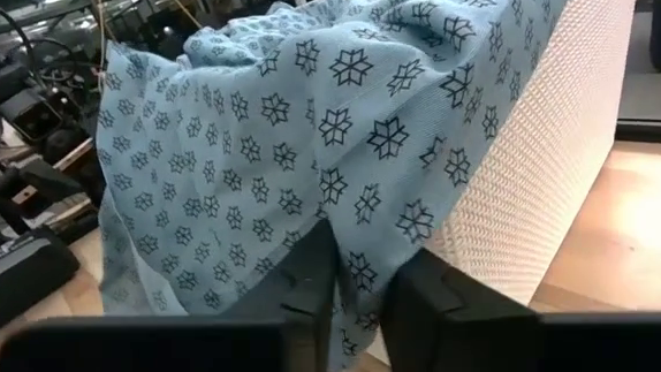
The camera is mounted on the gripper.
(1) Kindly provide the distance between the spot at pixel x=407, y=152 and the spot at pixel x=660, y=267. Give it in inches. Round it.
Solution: The distance separating the spot at pixel x=407, y=152 and the spot at pixel x=660, y=267 is roughly 12 in.
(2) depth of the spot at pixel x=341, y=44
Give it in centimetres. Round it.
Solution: From where the picture was taken, the spot at pixel x=341, y=44 is about 9 cm away.
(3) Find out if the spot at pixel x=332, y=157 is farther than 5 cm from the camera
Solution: yes
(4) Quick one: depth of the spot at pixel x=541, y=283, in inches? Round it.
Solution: From the viewpoint of this photo, the spot at pixel x=541, y=283 is 11 in away.
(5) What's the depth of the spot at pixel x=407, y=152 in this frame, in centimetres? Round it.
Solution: Seen from the camera, the spot at pixel x=407, y=152 lies at a depth of 8 cm.
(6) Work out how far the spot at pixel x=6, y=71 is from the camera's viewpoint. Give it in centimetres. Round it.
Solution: The range from the camera to the spot at pixel x=6, y=71 is 46 cm.
